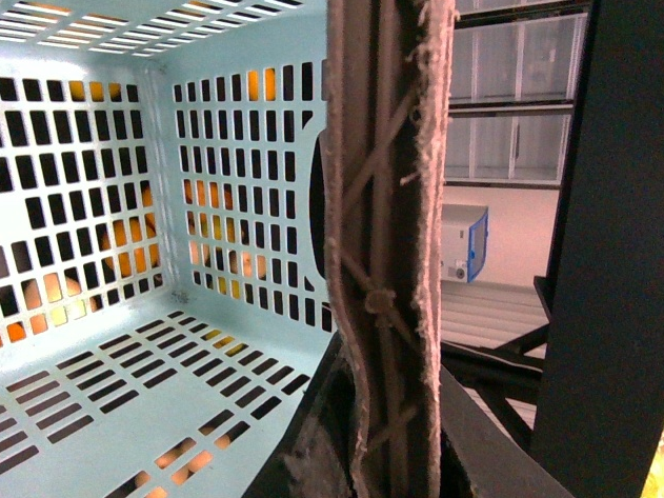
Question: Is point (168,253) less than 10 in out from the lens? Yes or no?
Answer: No

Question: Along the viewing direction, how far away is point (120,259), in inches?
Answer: 13.0

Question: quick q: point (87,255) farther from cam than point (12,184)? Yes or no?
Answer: Yes

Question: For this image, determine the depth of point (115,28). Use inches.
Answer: 9.3

